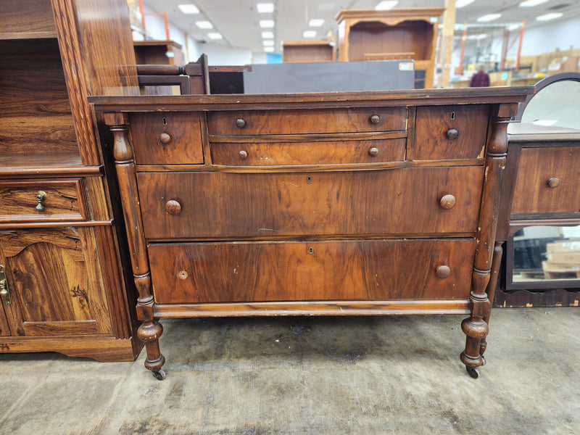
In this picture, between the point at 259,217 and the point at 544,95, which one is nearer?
the point at 259,217

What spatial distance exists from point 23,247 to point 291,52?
15.6 feet

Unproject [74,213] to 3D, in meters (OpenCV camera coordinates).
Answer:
(-0.85, -0.02, 1.32)

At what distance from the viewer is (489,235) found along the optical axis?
123 centimetres

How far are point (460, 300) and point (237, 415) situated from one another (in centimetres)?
94

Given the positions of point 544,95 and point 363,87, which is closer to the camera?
point 363,87

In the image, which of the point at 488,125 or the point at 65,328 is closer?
the point at 488,125

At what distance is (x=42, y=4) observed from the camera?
4.36 ft

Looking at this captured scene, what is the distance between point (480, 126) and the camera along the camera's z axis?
1.16m

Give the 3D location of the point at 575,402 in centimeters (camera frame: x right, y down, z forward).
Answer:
(104, 68, 123)

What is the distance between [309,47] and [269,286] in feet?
15.7

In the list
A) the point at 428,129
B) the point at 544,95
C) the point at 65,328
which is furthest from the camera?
the point at 544,95

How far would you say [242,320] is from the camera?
1.81m

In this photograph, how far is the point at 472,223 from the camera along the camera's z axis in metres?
1.24

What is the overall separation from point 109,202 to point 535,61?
9.49 meters

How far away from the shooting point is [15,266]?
1396 mm

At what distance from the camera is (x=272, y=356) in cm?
151

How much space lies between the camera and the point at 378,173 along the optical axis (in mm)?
1194

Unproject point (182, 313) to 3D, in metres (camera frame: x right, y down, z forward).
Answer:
(-0.43, 0.38, 1.33)

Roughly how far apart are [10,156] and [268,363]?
1.49 m

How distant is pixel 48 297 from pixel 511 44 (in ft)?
43.1

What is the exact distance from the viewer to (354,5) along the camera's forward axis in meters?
9.99

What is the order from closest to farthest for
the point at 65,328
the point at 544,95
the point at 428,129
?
1. the point at 428,129
2. the point at 65,328
3. the point at 544,95
